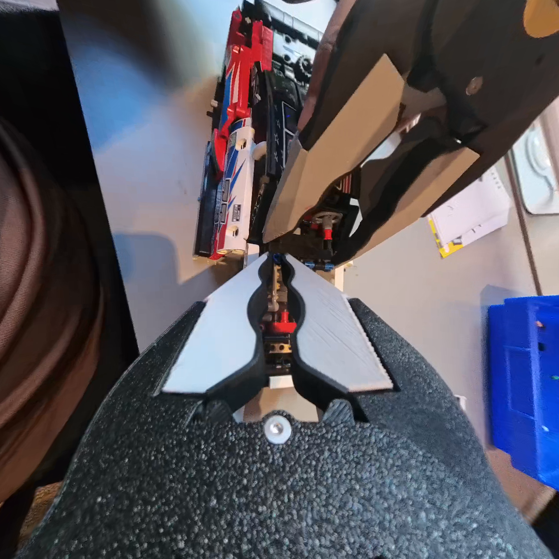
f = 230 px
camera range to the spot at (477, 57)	85 mm
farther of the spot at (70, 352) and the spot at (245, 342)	the spot at (70, 352)
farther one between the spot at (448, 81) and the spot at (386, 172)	the spot at (386, 172)
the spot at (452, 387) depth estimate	291 mm
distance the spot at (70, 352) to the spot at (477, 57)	307 mm
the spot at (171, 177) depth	187 mm
